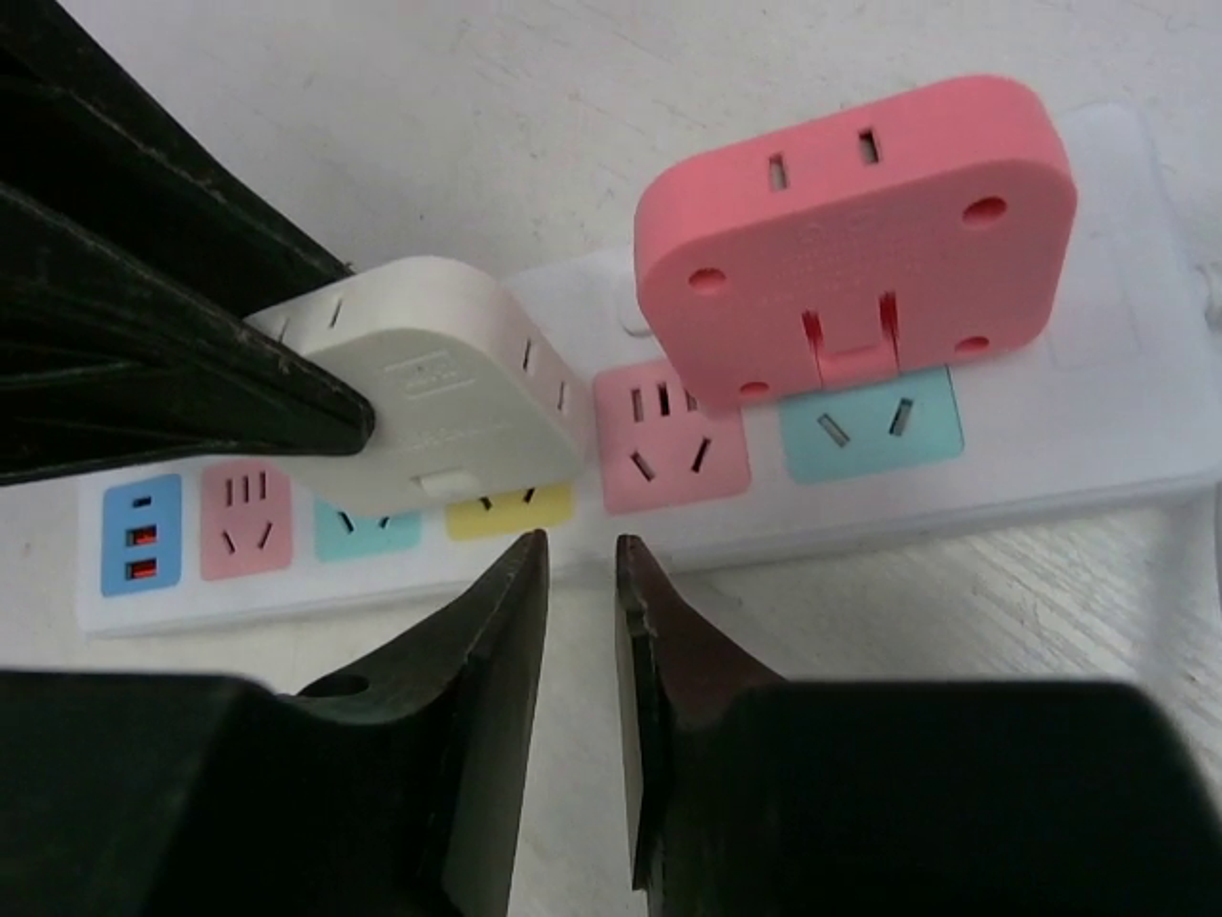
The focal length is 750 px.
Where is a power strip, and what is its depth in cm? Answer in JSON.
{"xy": [1100, 415], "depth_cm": 13.7}
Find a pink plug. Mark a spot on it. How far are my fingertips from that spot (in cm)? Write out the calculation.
Where the fingertips would meet: at (579, 553), depth ≈ 14.9 cm
Pink plug: at (860, 247), depth ≈ 11.2 cm
Ahead = object depth - fingertip depth = 11.2 - 14.9 = -3.7 cm
Right of the fingertips ≈ 4.4 cm
Down from the fingertips ≈ -5.0 cm
Straight-line distance = √(ahead² + right² + down²) = √((-3.7)² + 4.4² + (-5.0)²) = 7.6 cm
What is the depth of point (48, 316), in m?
0.10
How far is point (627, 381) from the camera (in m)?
0.17
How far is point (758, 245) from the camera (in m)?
0.11
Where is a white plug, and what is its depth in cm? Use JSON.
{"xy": [482, 409], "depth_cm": 13.9}
